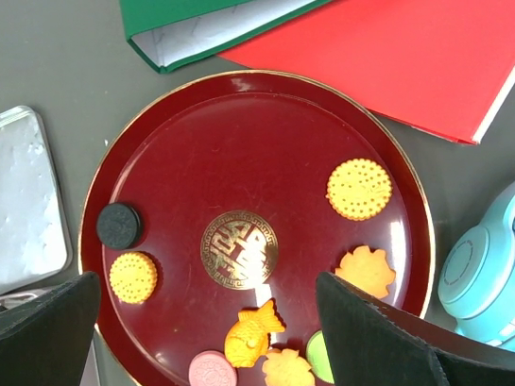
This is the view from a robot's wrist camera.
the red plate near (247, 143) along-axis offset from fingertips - 188mm
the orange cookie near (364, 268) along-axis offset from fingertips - 79mm
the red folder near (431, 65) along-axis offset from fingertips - 181mm
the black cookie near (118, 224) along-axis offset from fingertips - 148mm
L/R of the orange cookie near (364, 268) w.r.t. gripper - right
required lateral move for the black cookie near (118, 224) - left
